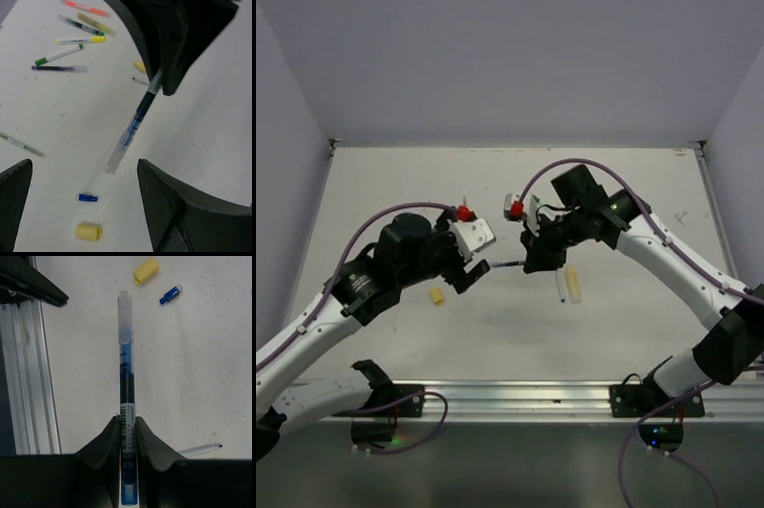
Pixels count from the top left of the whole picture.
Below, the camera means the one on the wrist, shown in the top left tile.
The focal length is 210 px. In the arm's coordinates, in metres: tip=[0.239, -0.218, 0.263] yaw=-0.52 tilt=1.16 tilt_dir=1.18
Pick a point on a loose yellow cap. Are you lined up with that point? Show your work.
Loose yellow cap: pixel (88, 231)
Going straight down, the gripper lands at: (105, 168)
Offset right in the image ≈ -0.073 m
Offset up in the image ≈ -0.089 m
Image right, in the arm's axes = (cos(yaw), sin(yaw)) = (cos(-0.52), sin(-0.52)) = (0.868, -0.497)
Image up, in the arm's axes = (-sin(yaw), cos(yaw)) = (0.497, 0.868)
Move = offset right * image right + offset up * image up = -0.073 * (0.868, -0.497) + (-0.089) * (0.497, 0.868) = (-0.108, -0.041) m
Goal = tip + move = (0.239, -0.218) + (-0.108, -0.041) = (0.131, -0.259) m
Length of the move = sqrt((-0.108)^2 + (-0.041)^2) = 0.116 m
Lined up (within 0.02 m)? 0.116 >= 0.02, so no
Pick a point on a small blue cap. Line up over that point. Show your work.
Small blue cap: pixel (86, 198)
Going straight down, the gripper lands at: (105, 168)
Offset right in the image ≈ -0.079 m
Offset up in the image ≈ -0.034 m
Image right, in the arm's axes = (cos(yaw), sin(yaw)) = (cos(-0.52), sin(-0.52)) = (0.868, -0.497)
Image up, in the arm's axes = (-sin(yaw), cos(yaw)) = (0.497, 0.868)
Move = offset right * image right + offset up * image up = -0.079 * (0.868, -0.497) + (-0.034) * (0.497, 0.868) = (-0.085, 0.010) m
Goal = tip + move = (0.239, -0.218) + (-0.085, 0.010) = (0.154, -0.208) m
Length of the move = sqrt((-0.085)^2 + 0.010^2) = 0.086 m
Lined up already (within 0.02 m)? 0.086 >= 0.02, so no
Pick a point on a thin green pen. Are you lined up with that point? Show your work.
Thin green pen: pixel (19, 143)
Going straight down, the gripper lands at: (105, 168)
Offset right in the image ≈ -0.240 m
Offset up in the image ≈ 0.079 m
Image right, in the arm's axes = (cos(yaw), sin(yaw)) = (cos(-0.52), sin(-0.52)) = (0.868, -0.497)
Image up, in the arm's axes = (-sin(yaw), cos(yaw)) = (0.497, 0.868)
Move = offset right * image right + offset up * image up = -0.240 * (0.868, -0.497) + 0.079 * (0.497, 0.868) = (-0.169, 0.188) m
Goal = tip + move = (0.239, -0.218) + (-0.169, 0.188) = (0.070, -0.030) m
Length of the move = sqrt((-0.169)^2 + 0.188^2) = 0.253 m
Lined up (within 0.02 m)? 0.253 >= 0.02, so no
